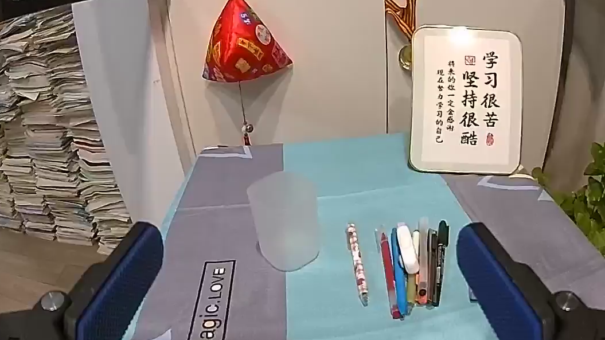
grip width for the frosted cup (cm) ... 6.9
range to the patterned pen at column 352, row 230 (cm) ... 43.1
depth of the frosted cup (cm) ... 36.6
